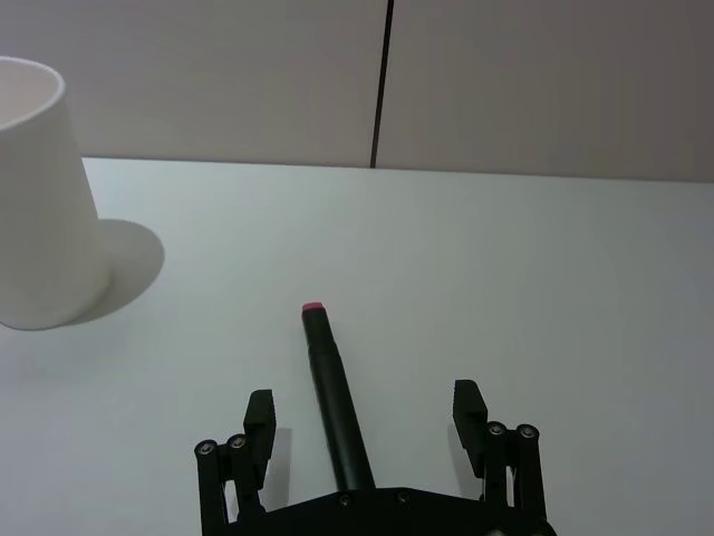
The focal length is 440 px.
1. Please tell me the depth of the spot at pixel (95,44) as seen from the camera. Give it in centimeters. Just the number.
29.3
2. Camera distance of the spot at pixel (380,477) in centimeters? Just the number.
19.6
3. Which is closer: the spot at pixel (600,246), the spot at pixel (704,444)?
spot at pixel (704,444)
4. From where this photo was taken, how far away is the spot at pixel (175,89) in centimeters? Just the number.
31.7
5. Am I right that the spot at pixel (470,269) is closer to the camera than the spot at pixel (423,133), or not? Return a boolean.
true
